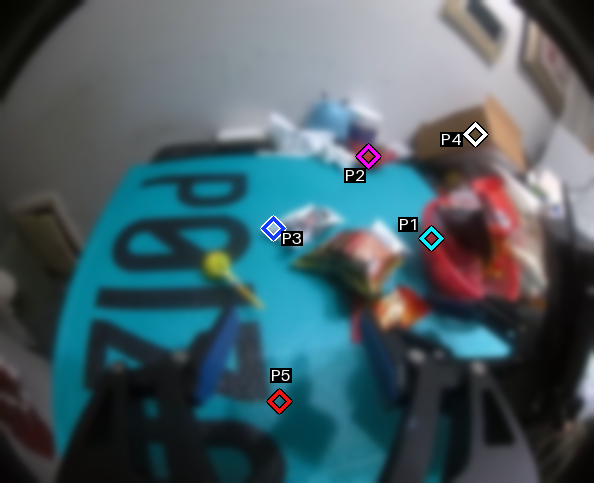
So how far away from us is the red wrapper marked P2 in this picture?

38.9 centimeters

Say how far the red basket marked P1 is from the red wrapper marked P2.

23.8 centimeters

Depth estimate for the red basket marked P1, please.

21.8 centimeters

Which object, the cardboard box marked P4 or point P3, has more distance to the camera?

The cardboard box marked P4

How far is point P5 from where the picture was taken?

14.9 centimeters

